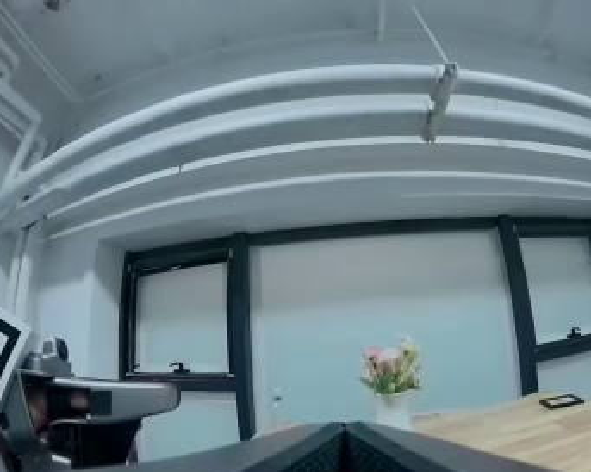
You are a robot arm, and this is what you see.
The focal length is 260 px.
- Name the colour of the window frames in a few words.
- Black or very dark grey.
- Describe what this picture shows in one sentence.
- A wide-angle view of a room with thick pale pipes running along the upper wall, dark-framed windows, a vase of flowers by a wooden tabletop, and part of a robotic device at the lower left.
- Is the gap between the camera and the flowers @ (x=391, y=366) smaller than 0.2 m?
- no
